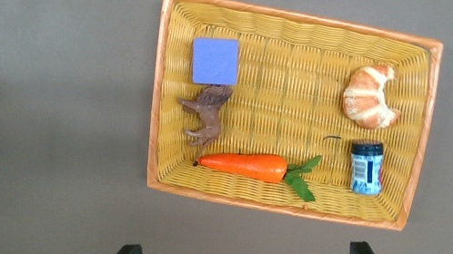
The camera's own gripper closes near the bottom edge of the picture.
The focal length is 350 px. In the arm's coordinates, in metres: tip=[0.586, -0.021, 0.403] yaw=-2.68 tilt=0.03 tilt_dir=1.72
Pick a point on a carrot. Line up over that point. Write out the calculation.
Carrot: pixel (267, 168)
Spot straight below the gripper: (264, 121)
Error right in the image ≈ 0.005 m
Error up in the image ≈ -0.067 m
Image right, in the arm's axes = (cos(yaw), sin(yaw)) = (cos(-2.68), sin(-2.68)) = (-0.895, -0.445)
Image up, in the arm's axes = (-sin(yaw), cos(yaw)) = (0.445, -0.895)
Move = error right * image right + error up * image up = 0.005 * (-0.895, -0.445) + (-0.067) * (0.445, -0.895) = (-0.034, 0.058) m
Goal = tip + move = (0.586, -0.021) + (-0.034, 0.058) = (0.552, 0.037) m
Distance to move = sqrt((-0.034)^2 + 0.058^2) = 0.067 m
Lined up before moving (within 0.02 m)? 0.067 >= 0.02, so no
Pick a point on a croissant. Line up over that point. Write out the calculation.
Croissant: pixel (365, 105)
Spot straight below the gripper: (264, 121)
Error right in the image ≈ 0.148 m
Error up in the image ≈ 0.029 m
Image right, in the arm's axes = (cos(yaw), sin(yaw)) = (cos(-2.68), sin(-2.68)) = (-0.895, -0.445)
Image up, in the arm's axes = (-sin(yaw), cos(yaw)) = (0.445, -0.895)
Move = error right * image right + error up * image up = 0.148 * (-0.895, -0.445) + 0.029 * (0.445, -0.895) = (-0.120, -0.092) m
Goal = tip + move = (0.586, -0.021) + (-0.120, -0.092) = (0.466, -0.113) m
Distance to move = sqrt((-0.120)^2 + (-0.092)^2) = 0.151 m
Lined up before moving (within 0.02 m)? 0.151 >= 0.02, so no
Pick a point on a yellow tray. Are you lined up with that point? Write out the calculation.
Yellow tray: pixel (298, 59)
Spot straight below the gripper: (264, 121)
Error right in the image ≈ 0.054 m
Error up in the image ≈ 0.098 m
Image right, in the arm's axes = (cos(yaw), sin(yaw)) = (cos(-2.68), sin(-2.68)) = (-0.895, -0.445)
Image up, in the arm's axes = (-sin(yaw), cos(yaw)) = (0.445, -0.895)
Move = error right * image right + error up * image up = 0.054 * (-0.895, -0.445) + 0.098 * (0.445, -0.895) = (-0.005, -0.112) m
Goal = tip + move = (0.586, -0.021) + (-0.005, -0.112) = (0.581, -0.133) m
Distance to move = sqrt((-0.005)^2 + (-0.112)^2) = 0.112 m
Lined up (within 0.02 m)? 0.112 >= 0.02, so no
